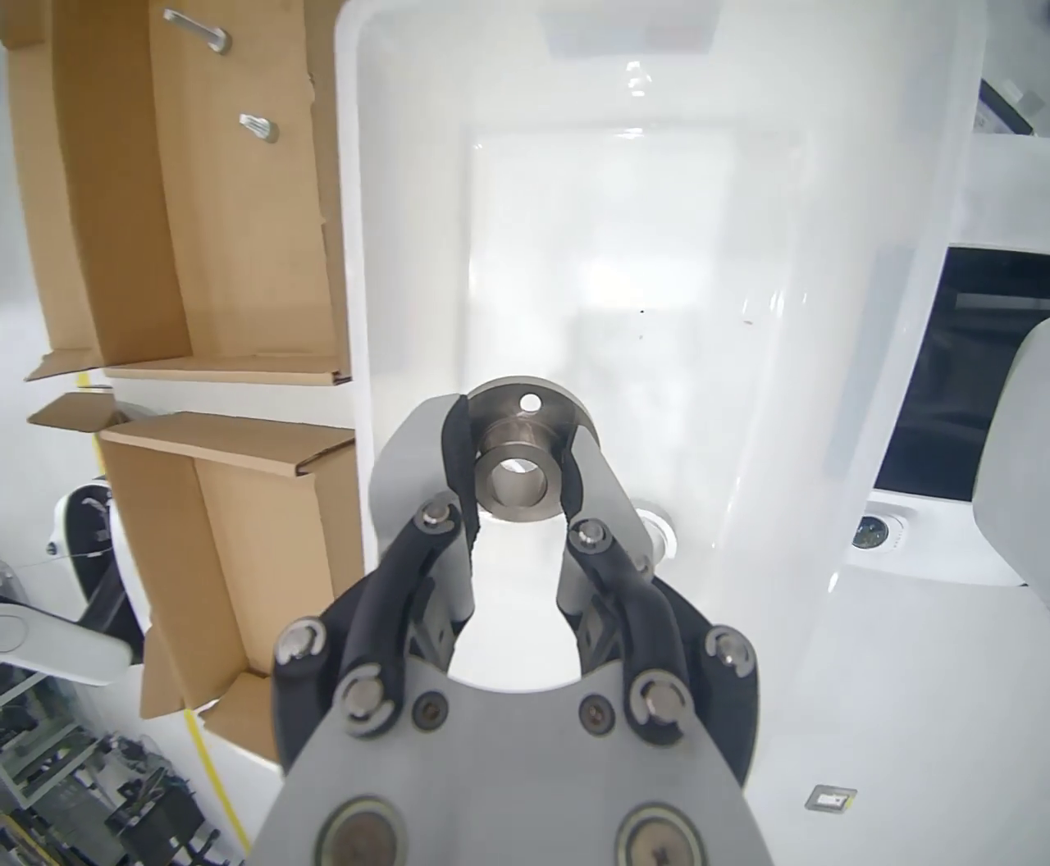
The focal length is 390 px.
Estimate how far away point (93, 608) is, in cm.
113.3
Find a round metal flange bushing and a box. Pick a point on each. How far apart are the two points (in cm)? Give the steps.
Round metal flange bushing: pixel (522, 419), depth ~ 12.7 cm
Box: pixel (239, 515), depth ~ 35.7 cm
Gap in the image plane ~ 26.9 cm
Depth gap = 35.7 - 12.7 = 23.0 cm
Total distance = sqrt(gap in the image plane**2 + depth gap**2) = sqrt(26.9**2 + 23.0**2) = 35.4 cm
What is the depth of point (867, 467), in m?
0.20
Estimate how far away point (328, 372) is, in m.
0.20
